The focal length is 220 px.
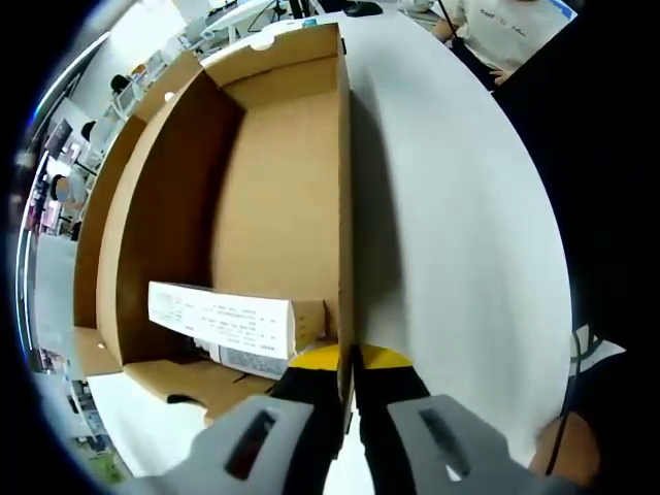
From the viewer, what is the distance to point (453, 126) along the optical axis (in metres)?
0.178

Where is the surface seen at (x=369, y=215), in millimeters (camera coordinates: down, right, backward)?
(-28, 20, -168)

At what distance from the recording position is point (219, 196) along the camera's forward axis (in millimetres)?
189

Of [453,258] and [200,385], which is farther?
[453,258]

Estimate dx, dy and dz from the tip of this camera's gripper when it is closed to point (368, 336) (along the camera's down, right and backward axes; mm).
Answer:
(11, 20, -23)

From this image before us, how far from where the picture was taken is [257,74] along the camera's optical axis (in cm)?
16.2

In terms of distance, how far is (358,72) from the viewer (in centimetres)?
21.3

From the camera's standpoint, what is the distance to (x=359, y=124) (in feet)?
0.623

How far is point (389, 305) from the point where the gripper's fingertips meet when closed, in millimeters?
46

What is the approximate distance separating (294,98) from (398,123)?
12.7cm

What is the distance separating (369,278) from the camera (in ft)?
0.515

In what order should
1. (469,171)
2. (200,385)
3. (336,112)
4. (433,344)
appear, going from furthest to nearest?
(336,112), (469,171), (433,344), (200,385)

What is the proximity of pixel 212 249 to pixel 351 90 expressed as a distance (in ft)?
0.751

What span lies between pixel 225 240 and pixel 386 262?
141 millimetres

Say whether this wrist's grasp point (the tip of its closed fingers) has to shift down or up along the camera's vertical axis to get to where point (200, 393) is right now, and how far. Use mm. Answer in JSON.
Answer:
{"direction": "down", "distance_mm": 28}

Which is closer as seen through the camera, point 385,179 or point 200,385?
point 200,385

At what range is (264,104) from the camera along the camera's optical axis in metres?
0.211

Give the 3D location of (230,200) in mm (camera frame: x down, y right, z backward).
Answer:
(-49, -109, -185)

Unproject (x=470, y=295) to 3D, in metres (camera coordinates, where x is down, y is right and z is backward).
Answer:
(0.034, 0.097, -0.144)

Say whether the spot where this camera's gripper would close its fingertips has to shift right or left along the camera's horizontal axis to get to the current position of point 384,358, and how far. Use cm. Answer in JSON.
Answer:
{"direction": "right", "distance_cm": 2.1}

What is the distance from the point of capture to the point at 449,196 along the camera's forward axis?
6.41 inches

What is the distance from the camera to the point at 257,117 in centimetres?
20.8

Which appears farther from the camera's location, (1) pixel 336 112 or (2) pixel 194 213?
(1) pixel 336 112

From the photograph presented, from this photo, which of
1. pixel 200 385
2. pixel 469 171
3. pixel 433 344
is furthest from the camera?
pixel 469 171

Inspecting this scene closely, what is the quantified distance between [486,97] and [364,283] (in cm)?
28.3

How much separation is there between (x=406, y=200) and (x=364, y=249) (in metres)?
0.052

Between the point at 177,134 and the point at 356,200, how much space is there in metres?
0.182
